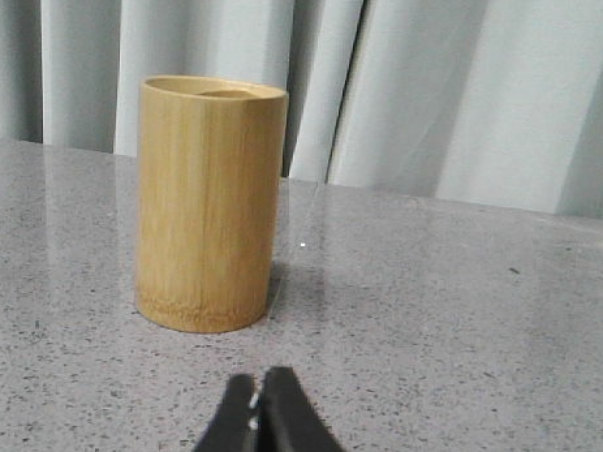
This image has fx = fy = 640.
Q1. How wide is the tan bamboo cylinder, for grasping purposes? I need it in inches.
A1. About 2.9 in

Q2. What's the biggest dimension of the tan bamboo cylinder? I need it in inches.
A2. About 5.9 in

